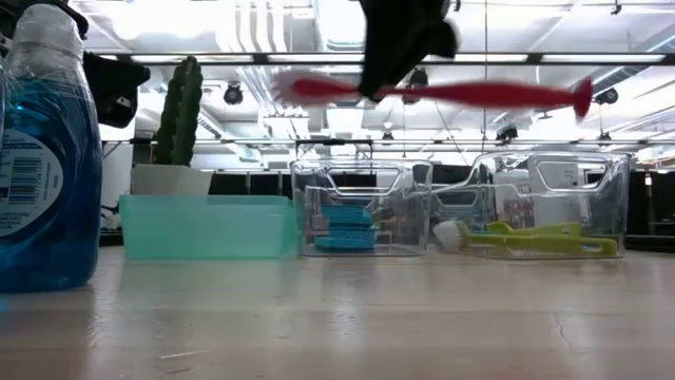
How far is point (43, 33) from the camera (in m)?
0.35
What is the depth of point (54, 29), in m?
0.36
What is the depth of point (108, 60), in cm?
34.6
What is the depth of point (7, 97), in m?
0.35
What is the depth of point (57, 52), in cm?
32.6
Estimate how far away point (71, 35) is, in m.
0.38
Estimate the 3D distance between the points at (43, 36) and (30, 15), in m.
0.02
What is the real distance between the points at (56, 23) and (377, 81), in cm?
34.4
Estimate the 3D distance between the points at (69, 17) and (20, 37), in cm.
5.3
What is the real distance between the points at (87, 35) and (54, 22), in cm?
4.9
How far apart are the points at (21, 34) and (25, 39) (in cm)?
0.9
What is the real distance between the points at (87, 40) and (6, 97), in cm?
10.8
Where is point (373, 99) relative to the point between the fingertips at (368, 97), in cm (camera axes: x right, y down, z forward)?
0.5, 0.1, 0.2
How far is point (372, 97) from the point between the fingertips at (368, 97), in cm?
0.8
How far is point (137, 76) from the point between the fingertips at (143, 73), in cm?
0.8
